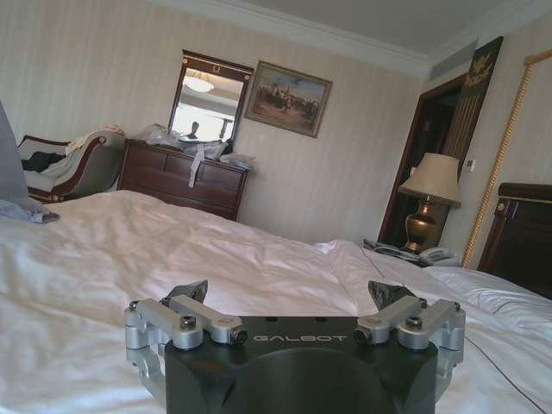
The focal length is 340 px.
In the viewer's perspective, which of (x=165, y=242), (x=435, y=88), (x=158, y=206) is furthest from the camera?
(x=435, y=88)

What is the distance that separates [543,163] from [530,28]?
1034 mm

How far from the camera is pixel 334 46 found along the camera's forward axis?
3.581 m

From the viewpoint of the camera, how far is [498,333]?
2.596 feet

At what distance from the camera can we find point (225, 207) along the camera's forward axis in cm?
324.8

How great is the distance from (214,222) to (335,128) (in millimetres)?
2469

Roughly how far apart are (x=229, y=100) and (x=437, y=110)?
218.7 cm

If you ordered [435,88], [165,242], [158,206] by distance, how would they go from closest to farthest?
[165,242] < [158,206] < [435,88]

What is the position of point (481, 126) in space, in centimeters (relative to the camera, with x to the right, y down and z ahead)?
(152.9, -60.6, 243.7)

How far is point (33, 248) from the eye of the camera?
0.731 metres

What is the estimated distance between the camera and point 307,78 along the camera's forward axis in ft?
11.811

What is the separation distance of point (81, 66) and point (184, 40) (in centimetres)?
111.7

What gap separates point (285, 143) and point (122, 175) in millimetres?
1689

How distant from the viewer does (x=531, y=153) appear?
6.236ft

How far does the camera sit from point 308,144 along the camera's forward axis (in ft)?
12.126

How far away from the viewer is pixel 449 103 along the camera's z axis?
11.229 feet

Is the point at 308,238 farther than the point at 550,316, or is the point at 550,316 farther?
the point at 308,238

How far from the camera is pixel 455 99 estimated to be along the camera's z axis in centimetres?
327.1

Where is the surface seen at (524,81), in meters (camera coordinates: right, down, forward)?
(1.585, -0.803, 2.093)

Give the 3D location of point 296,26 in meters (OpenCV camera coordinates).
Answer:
(0.258, -1.939, 3.545)

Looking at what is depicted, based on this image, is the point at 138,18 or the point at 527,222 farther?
the point at 138,18

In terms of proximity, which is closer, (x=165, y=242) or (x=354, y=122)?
(x=165, y=242)

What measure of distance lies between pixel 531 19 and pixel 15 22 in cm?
455.5
